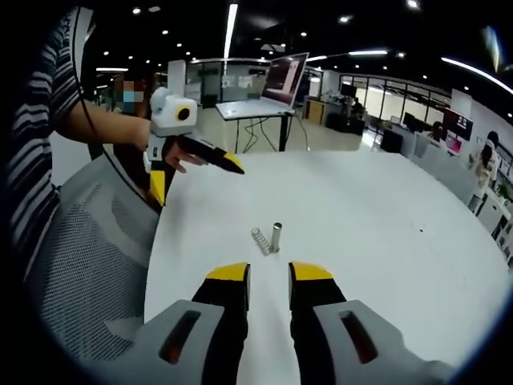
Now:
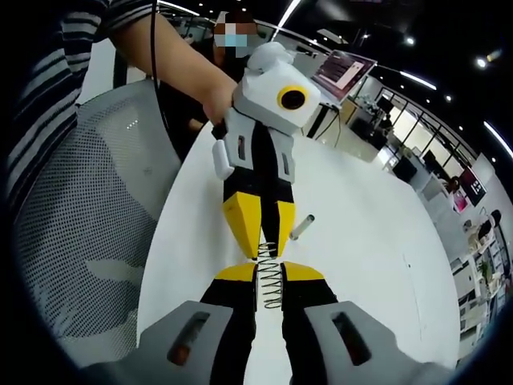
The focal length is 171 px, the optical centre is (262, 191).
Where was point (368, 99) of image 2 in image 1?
[331, 92]
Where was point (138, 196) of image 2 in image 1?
[127, 251]
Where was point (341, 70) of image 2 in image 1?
[283, 76]
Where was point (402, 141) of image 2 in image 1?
[379, 116]
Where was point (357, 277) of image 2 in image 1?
[358, 265]
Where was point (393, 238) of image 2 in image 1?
[392, 210]
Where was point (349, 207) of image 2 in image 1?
[330, 200]
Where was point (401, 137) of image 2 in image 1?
[376, 113]
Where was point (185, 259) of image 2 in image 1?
[174, 295]
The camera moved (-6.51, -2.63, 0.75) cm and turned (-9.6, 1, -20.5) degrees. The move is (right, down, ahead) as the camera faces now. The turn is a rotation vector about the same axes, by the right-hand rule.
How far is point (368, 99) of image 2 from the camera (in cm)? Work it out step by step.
Same point in image 1: (331, 92)
Lens distortion: too large to triangulate
Estimated depth ~ 411.4 cm
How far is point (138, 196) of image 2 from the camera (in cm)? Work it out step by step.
Same point in image 1: (127, 251)
Lens distortion: too large to triangulate
Estimated depth ~ 20.2 cm
